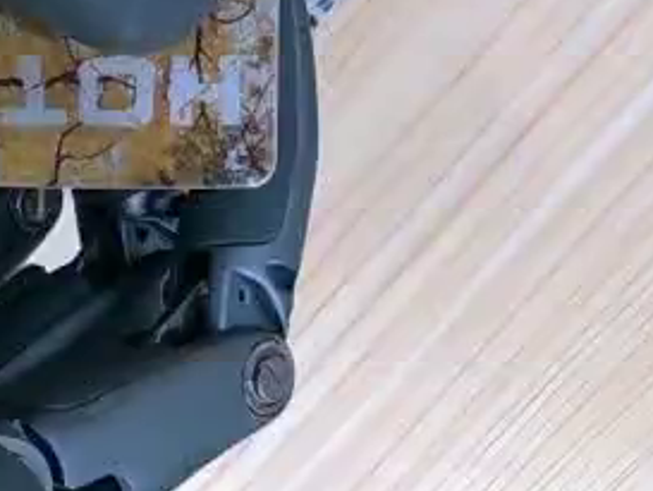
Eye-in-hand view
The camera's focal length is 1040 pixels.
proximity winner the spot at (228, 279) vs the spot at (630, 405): the spot at (228, 279)
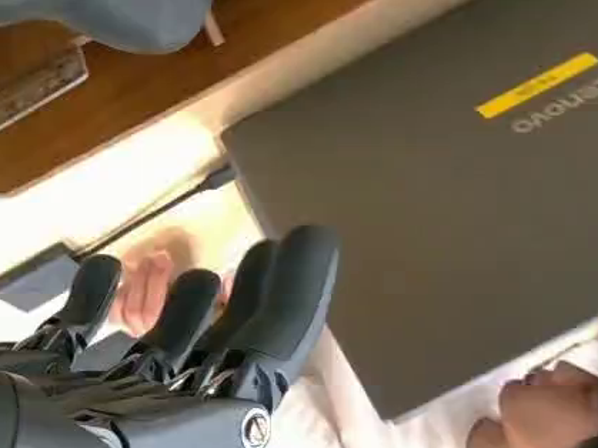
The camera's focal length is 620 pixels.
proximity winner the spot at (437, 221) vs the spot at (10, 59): the spot at (10, 59)
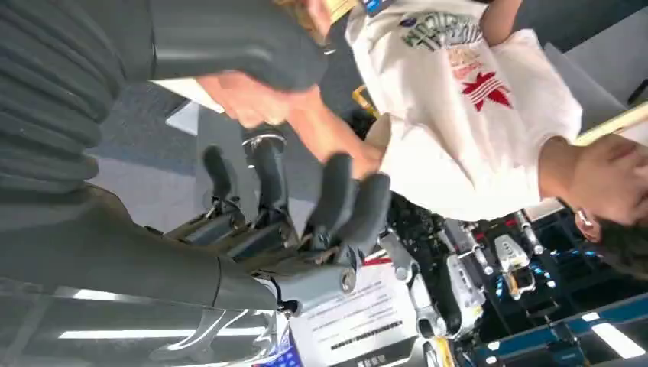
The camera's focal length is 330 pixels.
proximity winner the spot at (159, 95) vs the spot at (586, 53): the spot at (159, 95)
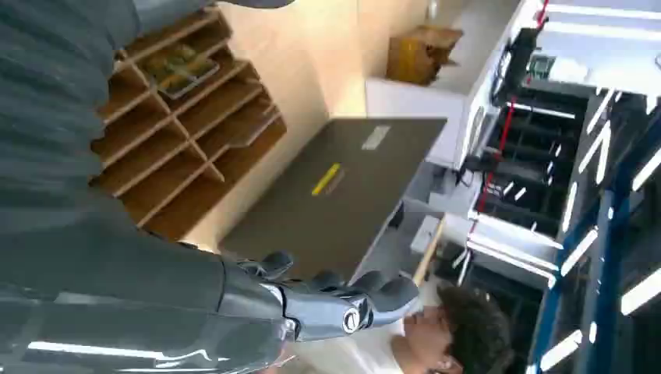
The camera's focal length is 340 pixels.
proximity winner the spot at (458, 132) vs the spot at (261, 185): the spot at (261, 185)
